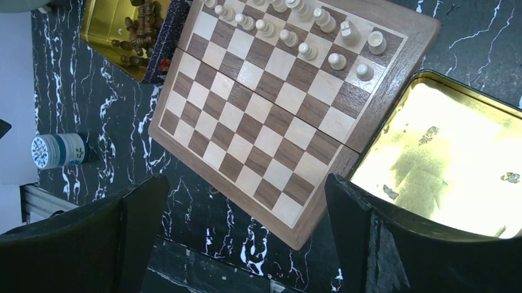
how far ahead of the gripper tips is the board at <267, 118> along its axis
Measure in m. 0.17 meters.
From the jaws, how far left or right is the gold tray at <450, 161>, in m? Right by 0.20 meters.
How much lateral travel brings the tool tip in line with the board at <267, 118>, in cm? Right by 2 centimeters.
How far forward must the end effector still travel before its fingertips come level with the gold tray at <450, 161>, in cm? 8 centimeters.
